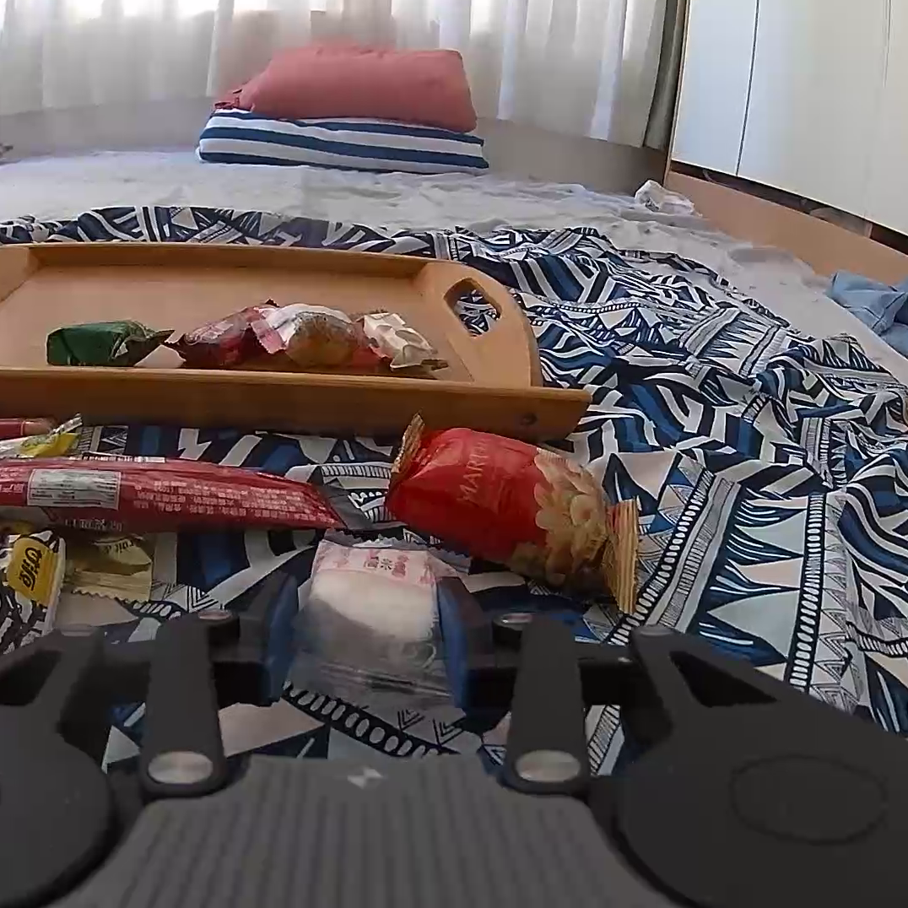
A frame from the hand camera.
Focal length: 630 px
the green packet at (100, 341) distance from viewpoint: 26.1cm
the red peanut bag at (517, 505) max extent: 8.1cm
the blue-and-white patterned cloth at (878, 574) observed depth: 18.8cm
